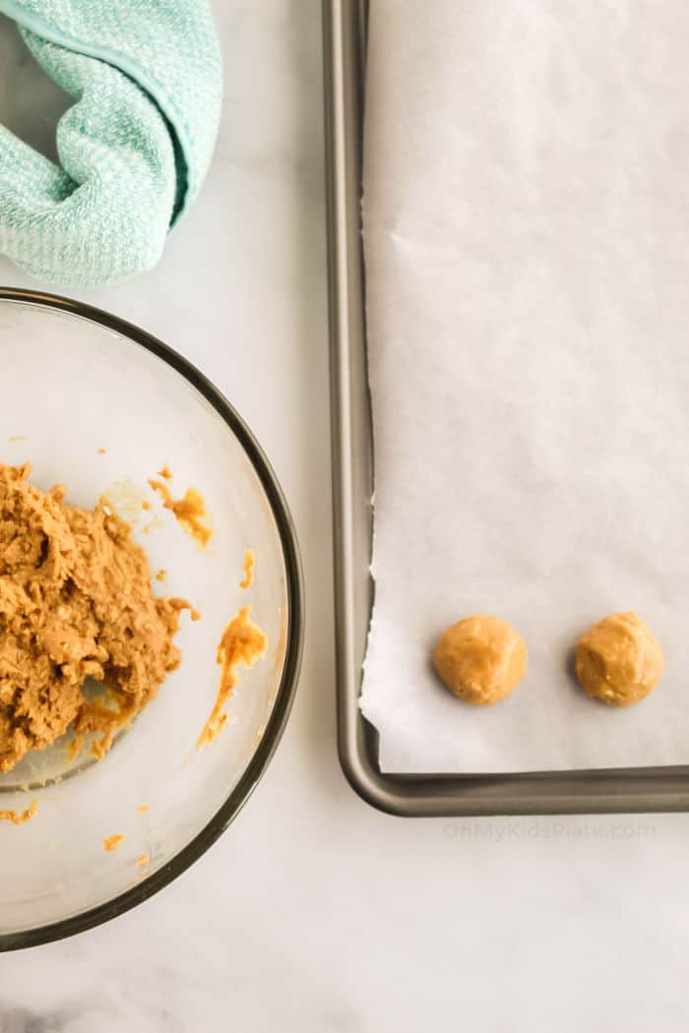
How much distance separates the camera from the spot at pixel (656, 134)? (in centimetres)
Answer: about 54.4 centimetres
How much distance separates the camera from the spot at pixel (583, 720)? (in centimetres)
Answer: about 51.3 centimetres
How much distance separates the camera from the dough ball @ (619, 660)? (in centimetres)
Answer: about 50.1 centimetres
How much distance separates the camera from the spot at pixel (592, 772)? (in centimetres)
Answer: about 51.3 centimetres
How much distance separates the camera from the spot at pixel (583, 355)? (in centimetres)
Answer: about 53.4 centimetres
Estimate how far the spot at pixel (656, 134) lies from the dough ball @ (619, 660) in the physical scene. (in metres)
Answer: about 0.203 metres
